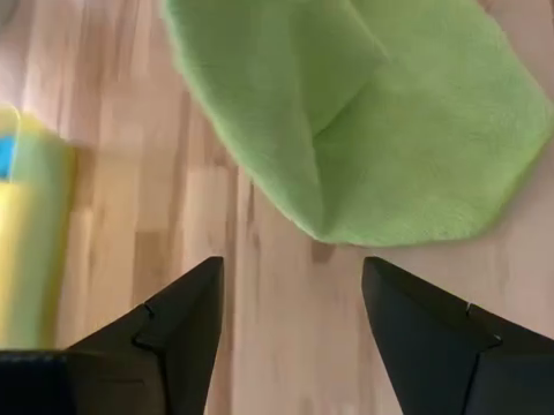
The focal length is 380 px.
Prompt: does the camera sit more than 230 millimeters from point (229, 185)
a: Yes
b: No
Response: a

Prompt: does the camera sit more than 200 millimeters from point (0, 119)
a: No
b: Yes
Response: b

Prompt: does the camera sit more than 200 millimeters from point (381, 84)
a: No
b: Yes
Response: b

Prompt: does the camera sit more than 500 millimeters from point (335, 136)
a: No
b: Yes
Response: a

Prompt: does the camera sit more than 680 millimeters from point (177, 202)
a: Yes
b: No
Response: b

Prompt: does the camera sit more than 200 millimeters from point (336, 330)
a: No
b: Yes
Response: b

Prompt: What's the straight distance from point (336, 330) over to point (211, 225)?
a: 122 millimeters
b: 250 millimeters
Response: a

